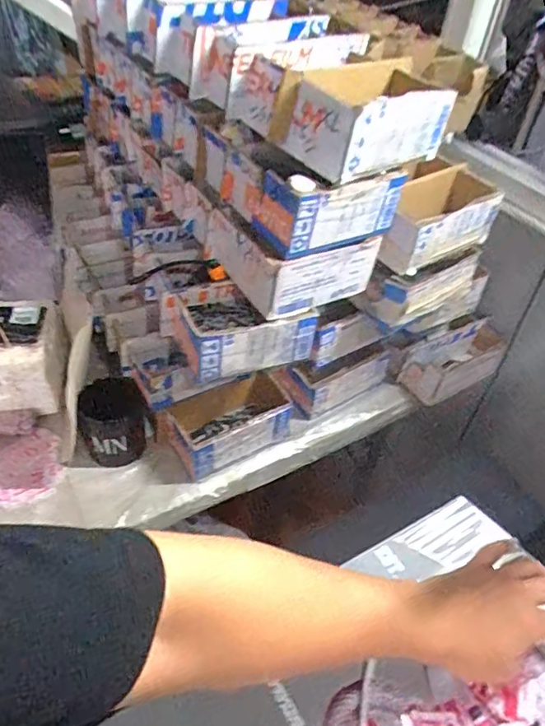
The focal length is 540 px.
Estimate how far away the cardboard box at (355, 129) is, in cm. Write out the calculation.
Endpoints: (287, 119), (449, 119)
Actual span ≈ 16.7 cm
Apparent span = 449 - 287 = 162 px
Distance = focal length * actual span / apparent span = 540 * 16.7 / 162 = 55.7 cm
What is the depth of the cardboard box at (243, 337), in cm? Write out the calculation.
Endpoints: (177, 344), (317, 312)
Actual span ≈ 17.7 cm
Apparent span = sqrt((317 - 177)^2 + (344 - 312)^2) = 144 px
Distance = focal length * actual span / apparent span = 540 * 17.7 / 144 = 66.4 cm
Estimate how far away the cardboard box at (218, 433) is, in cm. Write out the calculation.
Endpoints: (173, 449), (284, 395)
Actual span ≈ 17.2 cm
Apparent span = sqrt((284 - 173)^2 + (449 - 395)^2) = 123 px
Distance = focal length * actual span / apparent span = 540 * 17.2 / 123 = 75.5 cm
